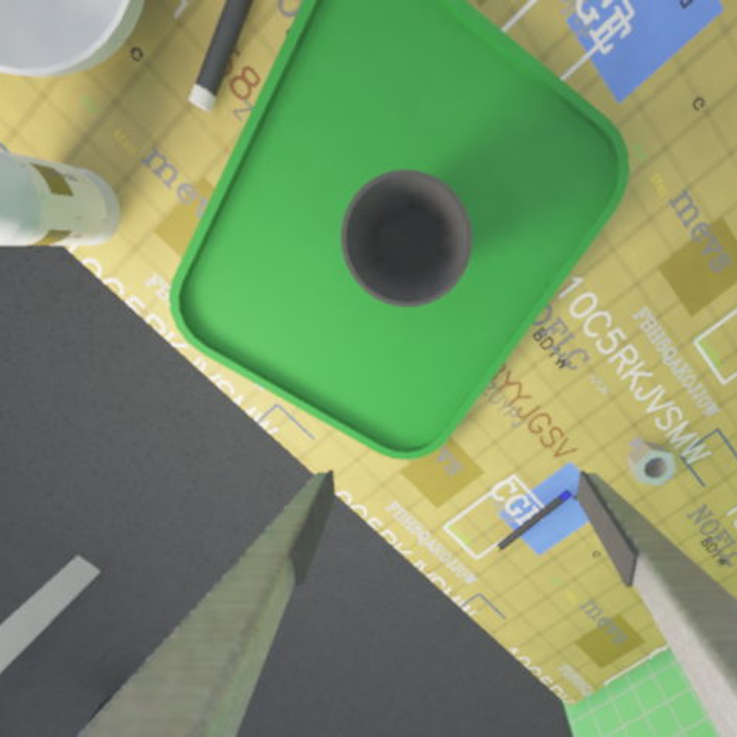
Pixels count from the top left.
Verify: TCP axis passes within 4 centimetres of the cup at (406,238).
No
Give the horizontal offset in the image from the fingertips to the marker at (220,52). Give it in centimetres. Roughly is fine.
Left: 14 centimetres
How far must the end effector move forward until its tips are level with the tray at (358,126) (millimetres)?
219 millimetres
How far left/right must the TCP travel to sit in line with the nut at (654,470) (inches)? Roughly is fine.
Right: 8 inches
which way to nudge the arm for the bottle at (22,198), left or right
Left
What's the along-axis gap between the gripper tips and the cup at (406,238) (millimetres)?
214 millimetres
